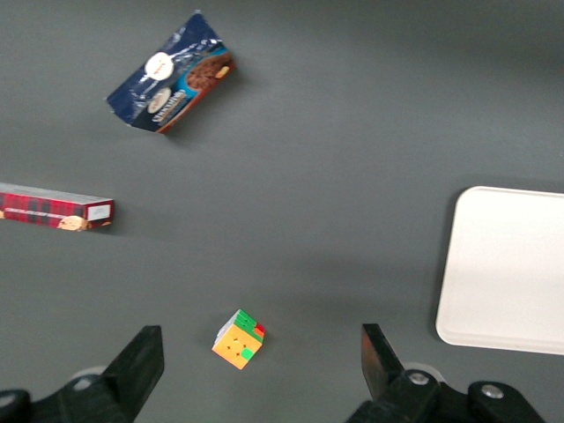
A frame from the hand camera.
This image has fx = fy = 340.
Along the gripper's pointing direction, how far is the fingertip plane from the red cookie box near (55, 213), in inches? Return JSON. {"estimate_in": 12.3}
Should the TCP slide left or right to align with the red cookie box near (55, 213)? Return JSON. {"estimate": "left"}
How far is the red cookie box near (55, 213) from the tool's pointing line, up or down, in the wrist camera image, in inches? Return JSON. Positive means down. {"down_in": -0.2}
